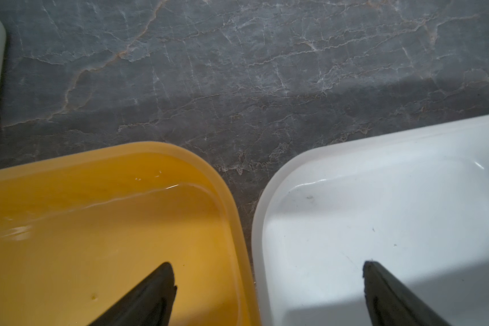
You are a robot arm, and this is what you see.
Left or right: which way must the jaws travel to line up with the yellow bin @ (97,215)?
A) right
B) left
B) left
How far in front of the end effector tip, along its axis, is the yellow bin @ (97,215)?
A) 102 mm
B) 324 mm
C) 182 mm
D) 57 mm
D) 57 mm
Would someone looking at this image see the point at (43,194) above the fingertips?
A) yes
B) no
A) yes
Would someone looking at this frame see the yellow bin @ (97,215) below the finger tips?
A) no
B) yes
A) no
